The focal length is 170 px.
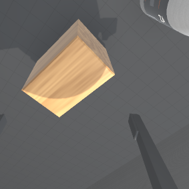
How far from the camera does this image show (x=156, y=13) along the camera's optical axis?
0.529ft

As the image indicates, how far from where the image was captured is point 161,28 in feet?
0.72

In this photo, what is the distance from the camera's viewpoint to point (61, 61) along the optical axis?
154mm

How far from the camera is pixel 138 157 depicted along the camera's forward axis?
69.4 cm

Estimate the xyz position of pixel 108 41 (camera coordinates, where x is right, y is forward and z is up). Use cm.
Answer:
(1.9, 22.4, 7.3)

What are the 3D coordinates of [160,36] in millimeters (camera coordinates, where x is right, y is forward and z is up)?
(88, 227, 78)

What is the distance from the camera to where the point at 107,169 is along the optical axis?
40.3 centimetres

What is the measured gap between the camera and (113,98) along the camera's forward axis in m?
0.28

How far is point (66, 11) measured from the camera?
198mm

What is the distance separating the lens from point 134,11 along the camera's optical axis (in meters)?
0.21

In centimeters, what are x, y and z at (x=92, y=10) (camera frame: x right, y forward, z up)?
(-0.3, 20.0, 10.4)

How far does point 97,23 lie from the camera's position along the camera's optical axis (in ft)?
0.69
